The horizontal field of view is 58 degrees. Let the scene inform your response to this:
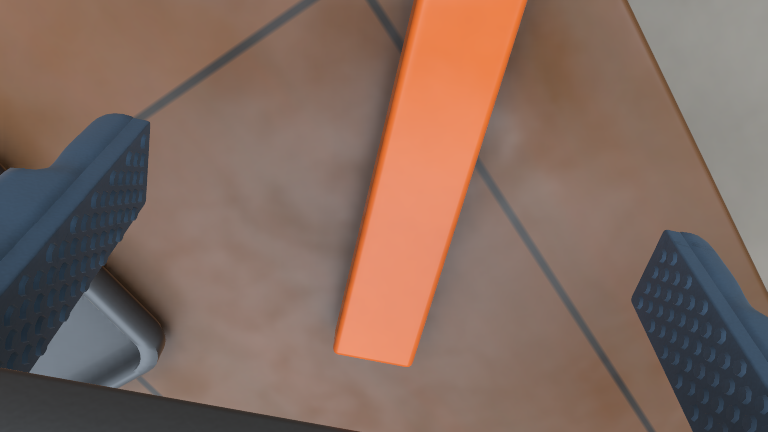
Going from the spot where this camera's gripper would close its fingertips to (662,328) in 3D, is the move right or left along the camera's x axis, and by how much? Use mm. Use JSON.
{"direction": "right", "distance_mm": 53}

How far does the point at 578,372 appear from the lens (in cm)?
23.8

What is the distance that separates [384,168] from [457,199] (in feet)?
0.07

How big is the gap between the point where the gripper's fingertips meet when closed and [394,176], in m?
0.04

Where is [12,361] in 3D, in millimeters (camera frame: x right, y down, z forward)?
(-51, 20, 97)

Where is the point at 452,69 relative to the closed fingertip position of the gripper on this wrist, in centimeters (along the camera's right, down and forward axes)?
(1.3, -3.6, 2.2)

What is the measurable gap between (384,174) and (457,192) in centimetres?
2.1

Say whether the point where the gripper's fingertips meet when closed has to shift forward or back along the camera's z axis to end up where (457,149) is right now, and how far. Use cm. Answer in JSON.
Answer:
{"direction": "forward", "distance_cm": 3.2}

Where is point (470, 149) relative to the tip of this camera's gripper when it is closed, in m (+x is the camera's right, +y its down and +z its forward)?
(0.018, -0.017, 0.032)

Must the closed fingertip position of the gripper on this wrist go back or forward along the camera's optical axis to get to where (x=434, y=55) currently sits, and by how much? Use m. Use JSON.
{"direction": "forward", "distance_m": 0.020}

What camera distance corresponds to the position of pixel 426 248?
20.0cm

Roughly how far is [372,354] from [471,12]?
4.29 inches

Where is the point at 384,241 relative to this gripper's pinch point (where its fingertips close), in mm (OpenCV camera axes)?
(-4, 7, 47)

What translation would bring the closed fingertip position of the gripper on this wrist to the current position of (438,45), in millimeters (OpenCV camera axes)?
(9, -42, 19)

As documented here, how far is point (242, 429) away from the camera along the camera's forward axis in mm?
63

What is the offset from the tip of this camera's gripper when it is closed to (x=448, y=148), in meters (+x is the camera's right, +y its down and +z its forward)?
(0.012, -0.018, 0.032)

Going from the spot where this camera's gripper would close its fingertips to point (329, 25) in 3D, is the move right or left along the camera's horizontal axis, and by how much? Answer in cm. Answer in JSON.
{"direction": "left", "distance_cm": 1.9}

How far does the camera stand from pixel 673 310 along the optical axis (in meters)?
0.14

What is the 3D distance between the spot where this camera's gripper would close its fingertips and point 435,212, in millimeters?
43

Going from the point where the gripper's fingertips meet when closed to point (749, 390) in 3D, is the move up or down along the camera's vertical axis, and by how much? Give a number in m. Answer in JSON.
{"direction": "down", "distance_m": 0.028}
